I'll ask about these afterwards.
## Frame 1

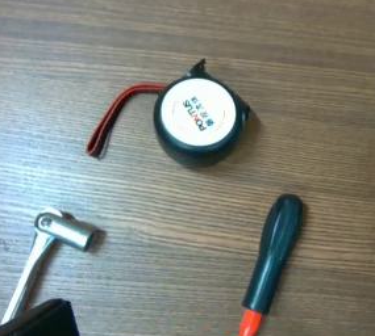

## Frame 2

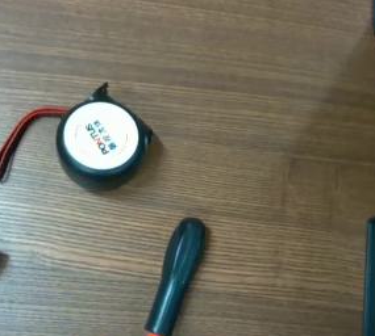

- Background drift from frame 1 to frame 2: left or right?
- left
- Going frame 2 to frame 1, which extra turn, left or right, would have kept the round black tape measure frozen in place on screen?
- right
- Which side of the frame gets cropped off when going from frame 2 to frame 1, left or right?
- right
